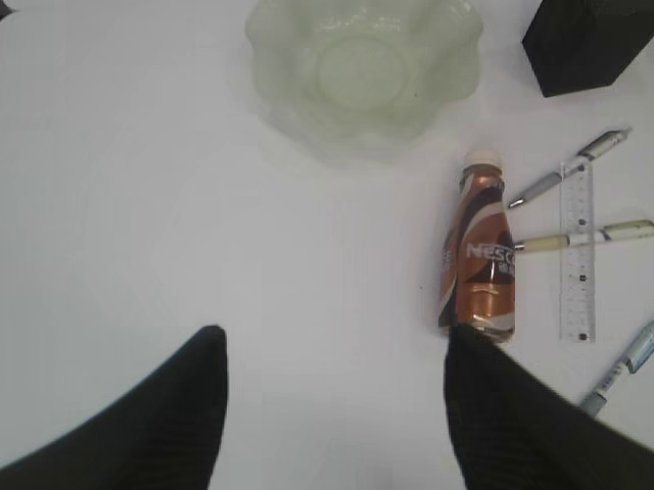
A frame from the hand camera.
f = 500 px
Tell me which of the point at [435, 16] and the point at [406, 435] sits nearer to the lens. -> the point at [406, 435]
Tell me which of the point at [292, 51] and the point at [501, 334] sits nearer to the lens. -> the point at [501, 334]
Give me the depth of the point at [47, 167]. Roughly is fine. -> 48 cm
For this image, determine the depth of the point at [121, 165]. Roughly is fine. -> 48 cm
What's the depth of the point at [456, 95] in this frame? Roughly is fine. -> 47 cm
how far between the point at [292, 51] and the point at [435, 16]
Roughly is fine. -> 14 cm
